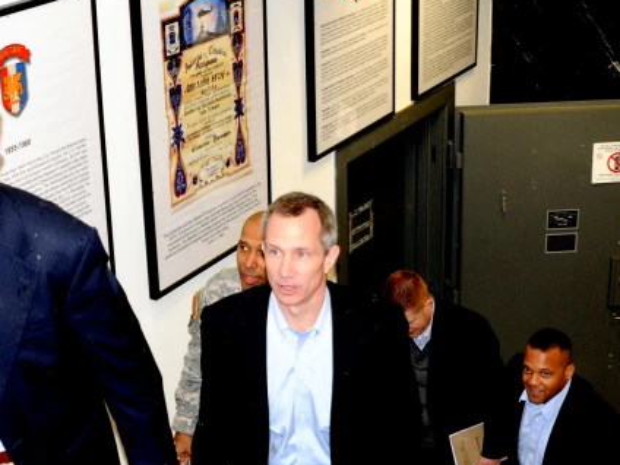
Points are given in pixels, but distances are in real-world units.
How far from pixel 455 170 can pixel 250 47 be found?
240cm

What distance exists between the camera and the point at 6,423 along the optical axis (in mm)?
2579

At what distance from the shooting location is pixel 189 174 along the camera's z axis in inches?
182

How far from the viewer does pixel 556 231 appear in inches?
278

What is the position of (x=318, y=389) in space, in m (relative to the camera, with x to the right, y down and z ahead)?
(0.02, 0.48, 3.59)

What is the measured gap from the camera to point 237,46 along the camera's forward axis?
4873 millimetres

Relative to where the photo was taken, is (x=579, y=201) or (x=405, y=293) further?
(x=579, y=201)

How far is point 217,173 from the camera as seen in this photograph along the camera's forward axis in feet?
15.9

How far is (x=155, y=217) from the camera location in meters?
4.42

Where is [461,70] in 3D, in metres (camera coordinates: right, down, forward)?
(0.90, -0.96, 7.16)

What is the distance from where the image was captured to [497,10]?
740 cm

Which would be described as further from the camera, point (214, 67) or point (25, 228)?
point (214, 67)

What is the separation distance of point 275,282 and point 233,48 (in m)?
1.66

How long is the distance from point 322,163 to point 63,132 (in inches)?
87.2

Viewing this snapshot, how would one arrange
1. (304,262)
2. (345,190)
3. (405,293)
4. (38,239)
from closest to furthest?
(38,239) → (304,262) → (405,293) → (345,190)

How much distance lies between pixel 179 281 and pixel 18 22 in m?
1.39

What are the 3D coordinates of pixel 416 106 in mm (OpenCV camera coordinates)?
(594, -709, 6739)

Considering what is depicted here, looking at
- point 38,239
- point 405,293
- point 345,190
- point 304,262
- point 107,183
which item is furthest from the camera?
point 345,190

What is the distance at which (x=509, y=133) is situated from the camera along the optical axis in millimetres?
6961

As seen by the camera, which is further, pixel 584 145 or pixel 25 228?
pixel 584 145

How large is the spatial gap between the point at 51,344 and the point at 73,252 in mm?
212

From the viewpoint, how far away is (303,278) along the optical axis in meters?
3.42

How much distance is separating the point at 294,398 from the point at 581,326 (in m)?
3.93
